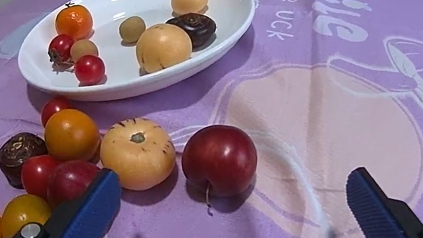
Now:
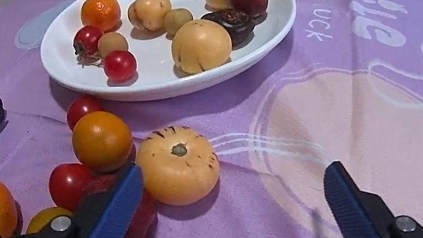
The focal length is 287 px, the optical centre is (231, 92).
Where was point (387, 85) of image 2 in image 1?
[346, 77]
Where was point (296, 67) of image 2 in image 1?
[256, 64]
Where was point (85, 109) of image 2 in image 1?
[57, 108]
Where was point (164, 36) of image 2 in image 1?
[132, 42]
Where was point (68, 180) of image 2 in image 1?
[39, 170]
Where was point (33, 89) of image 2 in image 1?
[12, 96]
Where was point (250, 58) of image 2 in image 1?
[207, 55]
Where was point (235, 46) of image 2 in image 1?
[196, 47]
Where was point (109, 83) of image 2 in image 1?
[80, 85]
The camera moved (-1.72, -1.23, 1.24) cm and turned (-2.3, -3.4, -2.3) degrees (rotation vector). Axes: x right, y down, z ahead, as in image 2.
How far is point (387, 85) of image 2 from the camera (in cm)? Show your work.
Match in image 1: (346, 77)
Lens distortion: too large to triangulate
Depth by eye ≈ 21.6 cm
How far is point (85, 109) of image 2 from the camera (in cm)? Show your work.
Match in image 1: (57, 108)
Lens distortion: too large to triangulate
Depth by eye ≈ 17.8 cm
